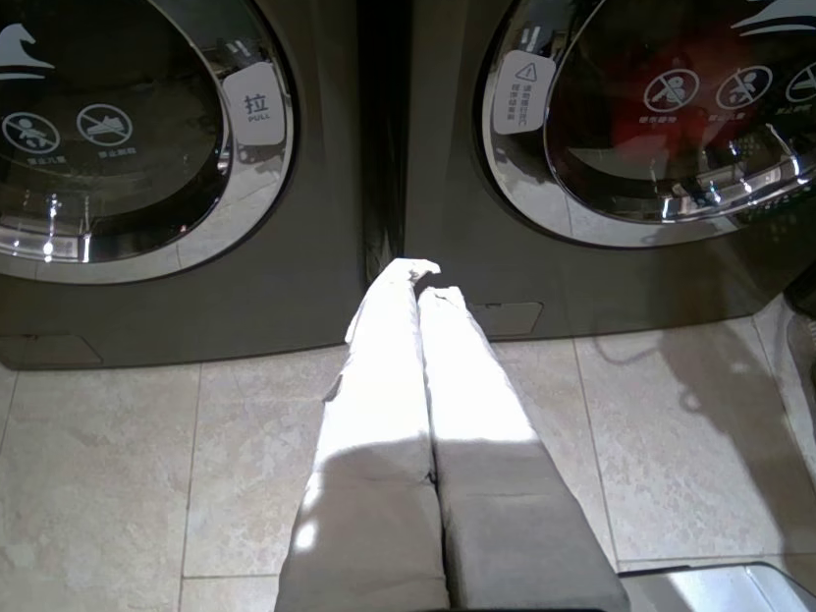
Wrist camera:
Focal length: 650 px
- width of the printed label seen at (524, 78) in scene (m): 0.056
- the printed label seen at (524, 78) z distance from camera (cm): 63.7
